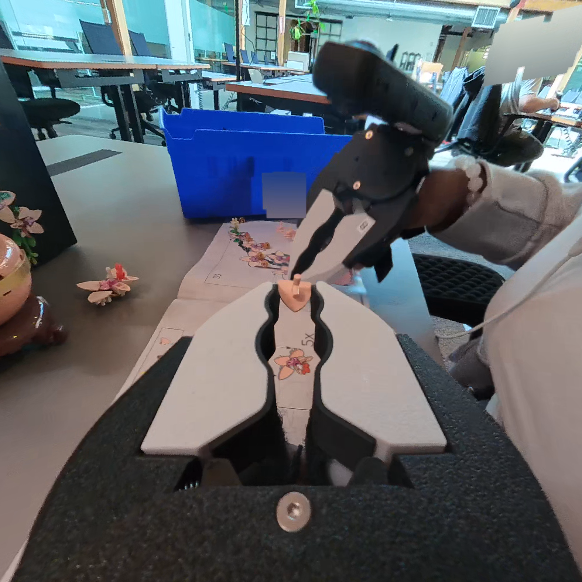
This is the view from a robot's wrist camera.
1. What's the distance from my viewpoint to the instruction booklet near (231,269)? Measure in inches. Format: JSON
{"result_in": 12.3}
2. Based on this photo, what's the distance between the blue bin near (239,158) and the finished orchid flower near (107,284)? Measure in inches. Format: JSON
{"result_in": 8.1}
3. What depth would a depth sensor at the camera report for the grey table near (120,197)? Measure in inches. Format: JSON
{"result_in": 17.8}
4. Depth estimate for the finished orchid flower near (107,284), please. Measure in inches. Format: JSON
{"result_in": 10.2}
